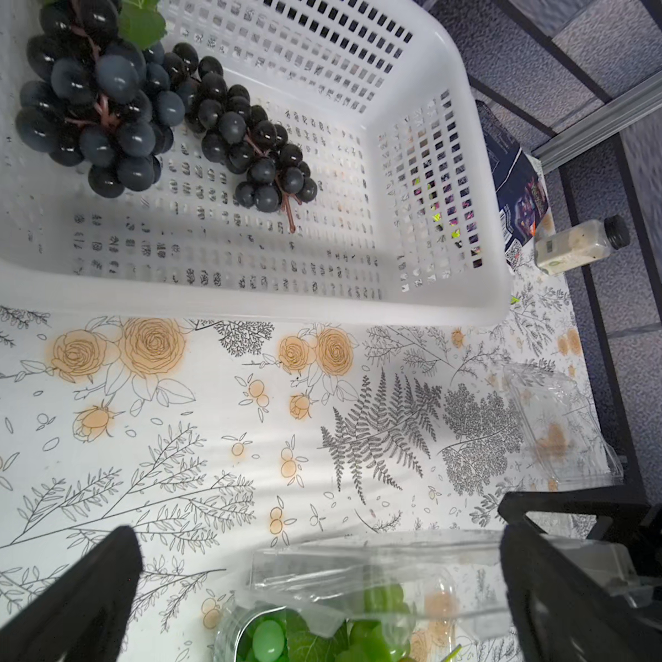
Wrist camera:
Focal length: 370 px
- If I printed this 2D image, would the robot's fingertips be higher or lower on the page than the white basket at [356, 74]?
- Lower
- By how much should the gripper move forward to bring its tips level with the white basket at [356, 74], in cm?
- 34.7 cm
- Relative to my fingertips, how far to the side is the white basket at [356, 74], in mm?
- Right: 38 mm
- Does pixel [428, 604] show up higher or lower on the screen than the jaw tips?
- Lower
